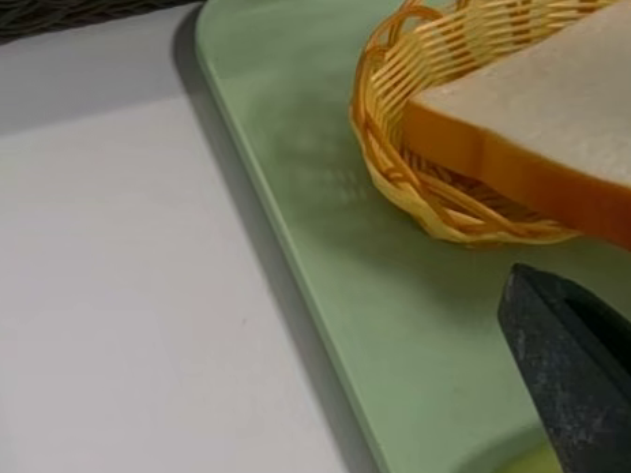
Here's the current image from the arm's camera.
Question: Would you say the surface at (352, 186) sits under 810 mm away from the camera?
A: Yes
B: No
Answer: A

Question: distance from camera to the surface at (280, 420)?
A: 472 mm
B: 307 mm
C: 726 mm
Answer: B

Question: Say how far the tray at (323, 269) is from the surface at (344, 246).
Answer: 14 mm

